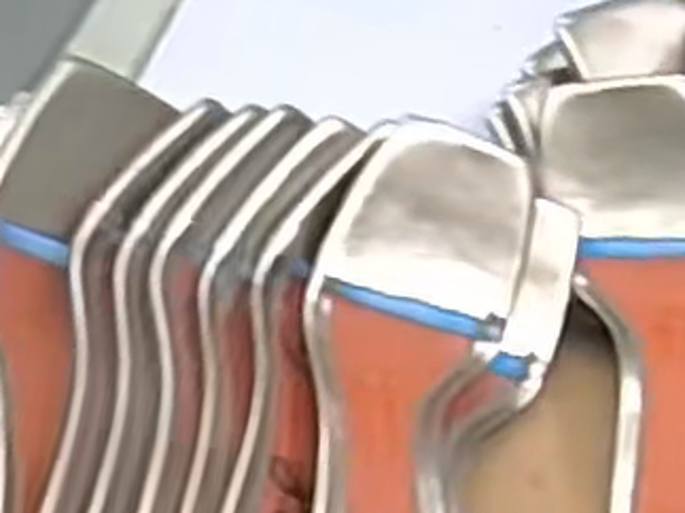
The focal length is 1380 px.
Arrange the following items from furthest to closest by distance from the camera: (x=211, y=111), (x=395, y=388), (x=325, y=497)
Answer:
1. (x=211, y=111)
2. (x=395, y=388)
3. (x=325, y=497)

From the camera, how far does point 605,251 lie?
558 millimetres

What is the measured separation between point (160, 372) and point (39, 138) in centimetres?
10.8

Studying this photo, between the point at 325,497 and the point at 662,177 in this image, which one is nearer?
the point at 325,497

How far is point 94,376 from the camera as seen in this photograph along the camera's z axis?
0.46m

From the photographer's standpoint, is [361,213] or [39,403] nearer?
[39,403]

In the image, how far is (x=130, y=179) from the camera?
0.52 m

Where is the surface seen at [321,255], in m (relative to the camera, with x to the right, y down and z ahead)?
(-0.008, 0.000, 0.504)

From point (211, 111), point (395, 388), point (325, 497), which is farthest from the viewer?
point (211, 111)

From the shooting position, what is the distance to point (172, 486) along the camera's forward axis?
0.44 m

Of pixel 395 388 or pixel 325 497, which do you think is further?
pixel 395 388

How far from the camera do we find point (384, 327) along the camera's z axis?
0.51 meters

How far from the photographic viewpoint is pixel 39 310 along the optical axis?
0.48 meters

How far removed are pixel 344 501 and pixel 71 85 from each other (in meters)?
0.19

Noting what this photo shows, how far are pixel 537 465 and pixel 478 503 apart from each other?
0.117 ft

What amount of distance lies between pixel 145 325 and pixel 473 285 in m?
0.13

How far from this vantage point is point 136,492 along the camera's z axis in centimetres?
43.5

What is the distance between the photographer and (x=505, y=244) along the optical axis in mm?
532

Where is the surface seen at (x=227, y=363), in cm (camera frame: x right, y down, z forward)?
(-3.9, 3.7, 47.6)

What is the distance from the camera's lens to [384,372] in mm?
491

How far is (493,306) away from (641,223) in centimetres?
7.8

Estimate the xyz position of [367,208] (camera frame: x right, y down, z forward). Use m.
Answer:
(0.010, -0.018, 0.513)

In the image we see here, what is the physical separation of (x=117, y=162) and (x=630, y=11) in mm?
241
